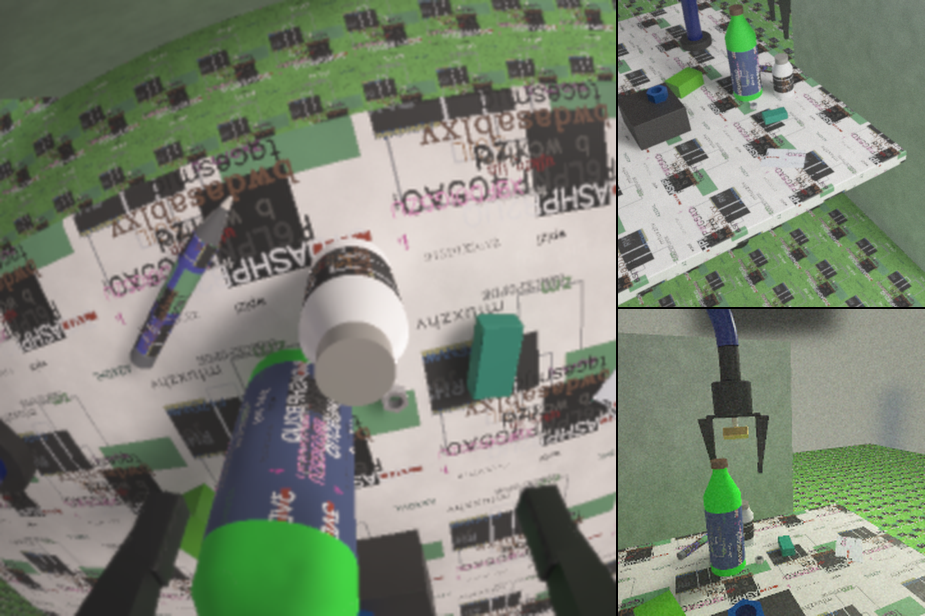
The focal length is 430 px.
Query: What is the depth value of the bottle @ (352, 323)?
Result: Around 15.9 cm.
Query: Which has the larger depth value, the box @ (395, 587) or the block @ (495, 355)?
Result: The box is deeper.
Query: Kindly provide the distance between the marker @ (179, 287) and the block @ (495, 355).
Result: Somewhere around 18.6 cm.
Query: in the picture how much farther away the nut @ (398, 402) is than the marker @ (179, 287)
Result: That's about 4.0 cm.
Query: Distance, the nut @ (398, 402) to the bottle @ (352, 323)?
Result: My estimate is 13.4 cm.
